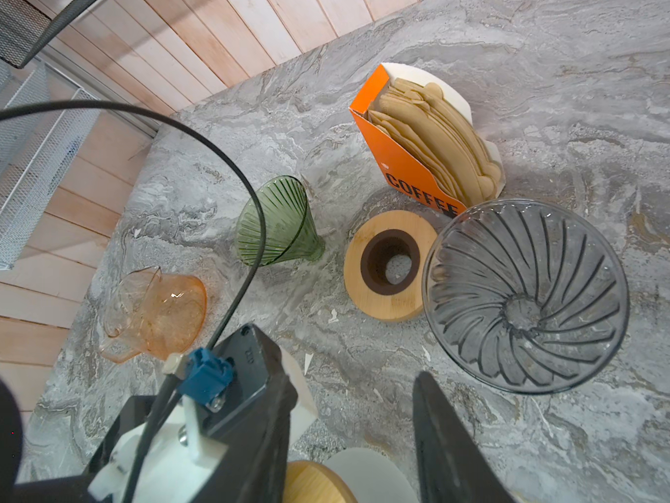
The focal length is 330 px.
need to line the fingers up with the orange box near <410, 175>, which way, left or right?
right
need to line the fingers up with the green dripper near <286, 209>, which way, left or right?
left
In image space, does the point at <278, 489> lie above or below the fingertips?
below
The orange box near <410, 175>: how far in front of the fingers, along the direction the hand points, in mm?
220
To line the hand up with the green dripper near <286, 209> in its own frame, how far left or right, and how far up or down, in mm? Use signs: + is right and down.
[-69, 88]
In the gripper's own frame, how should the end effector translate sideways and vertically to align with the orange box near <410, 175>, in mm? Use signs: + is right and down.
[58, 28]
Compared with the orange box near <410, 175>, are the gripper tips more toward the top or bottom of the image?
bottom
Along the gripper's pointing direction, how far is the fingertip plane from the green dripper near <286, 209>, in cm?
27.0
